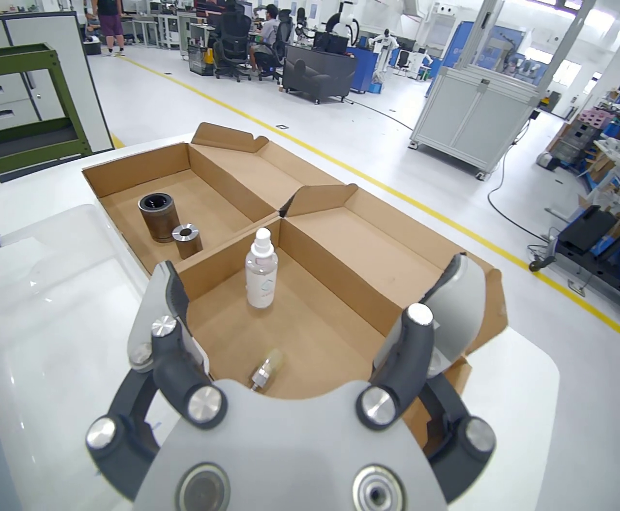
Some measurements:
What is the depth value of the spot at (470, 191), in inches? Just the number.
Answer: 77.5
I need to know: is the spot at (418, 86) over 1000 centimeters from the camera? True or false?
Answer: false
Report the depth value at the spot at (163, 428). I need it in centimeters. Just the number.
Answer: 23.2
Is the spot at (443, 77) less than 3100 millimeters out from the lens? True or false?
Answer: true
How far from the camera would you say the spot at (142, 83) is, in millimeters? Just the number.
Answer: 2838
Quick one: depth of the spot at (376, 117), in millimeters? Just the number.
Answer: 3103
